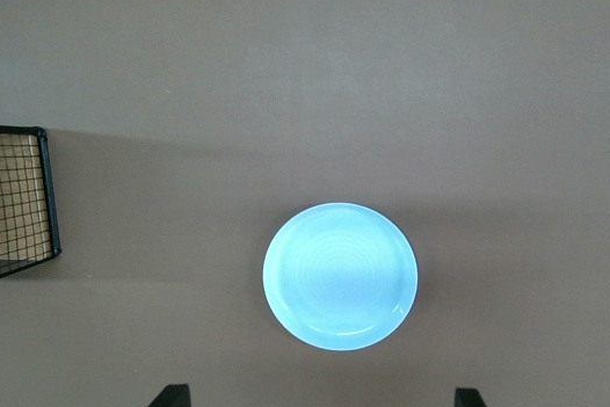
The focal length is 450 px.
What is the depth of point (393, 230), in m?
0.532
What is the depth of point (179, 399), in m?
0.140
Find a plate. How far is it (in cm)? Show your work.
Position in the image: (339, 263)
Opposite edges: (263, 276), (416, 276)
Size in the image = 416 - 263 = 153 px
Physical size: about 18.5 cm
Distance = focal length * physical size / size in the image = 450 * 18.5 / 153 = 54.4 cm
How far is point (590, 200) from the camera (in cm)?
53.1
